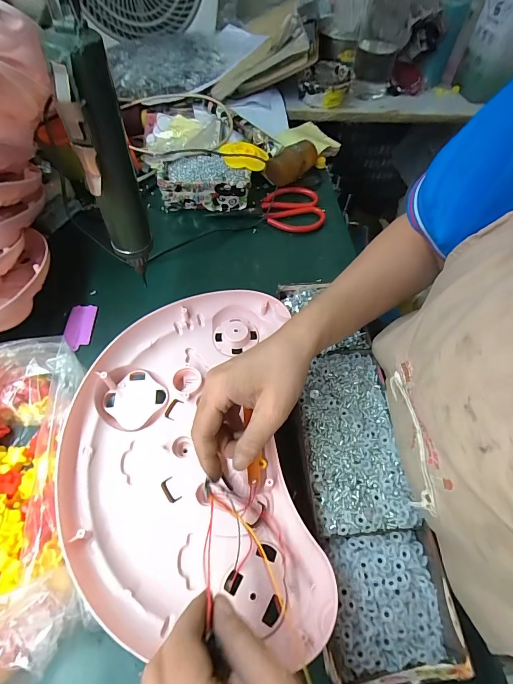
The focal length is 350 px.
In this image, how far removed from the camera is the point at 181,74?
67.5cm

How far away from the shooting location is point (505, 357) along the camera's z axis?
0.189 meters

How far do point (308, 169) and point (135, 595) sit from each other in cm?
64.9

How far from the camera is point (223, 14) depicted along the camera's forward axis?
855mm

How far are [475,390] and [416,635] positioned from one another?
0.231 m

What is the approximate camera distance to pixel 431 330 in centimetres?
23.7

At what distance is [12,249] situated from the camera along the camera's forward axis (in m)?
0.412

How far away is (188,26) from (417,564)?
3.328ft

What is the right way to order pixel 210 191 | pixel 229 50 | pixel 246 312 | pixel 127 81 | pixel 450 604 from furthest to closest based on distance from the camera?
pixel 229 50 → pixel 127 81 → pixel 210 191 → pixel 246 312 → pixel 450 604

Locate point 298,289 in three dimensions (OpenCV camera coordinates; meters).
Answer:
(0.054, -0.067, 0.450)

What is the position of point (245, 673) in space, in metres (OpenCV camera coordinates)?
(-0.006, 0.177, 0.187)

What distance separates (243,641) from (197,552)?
115 millimetres

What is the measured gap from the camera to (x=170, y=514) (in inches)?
12.41

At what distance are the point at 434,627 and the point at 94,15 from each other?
1.105m

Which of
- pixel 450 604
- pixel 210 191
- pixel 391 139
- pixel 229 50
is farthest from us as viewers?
pixel 391 139

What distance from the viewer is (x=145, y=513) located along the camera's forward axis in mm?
315

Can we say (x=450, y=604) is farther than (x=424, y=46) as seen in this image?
No

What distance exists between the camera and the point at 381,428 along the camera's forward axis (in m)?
0.364

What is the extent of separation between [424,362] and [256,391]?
0.409 feet

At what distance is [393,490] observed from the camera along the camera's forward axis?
33.0cm

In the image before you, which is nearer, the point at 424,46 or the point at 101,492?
the point at 101,492

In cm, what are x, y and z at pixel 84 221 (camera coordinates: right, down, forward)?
(-25.3, -17.6, 51.2)

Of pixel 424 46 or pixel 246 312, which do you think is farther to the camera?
pixel 424 46
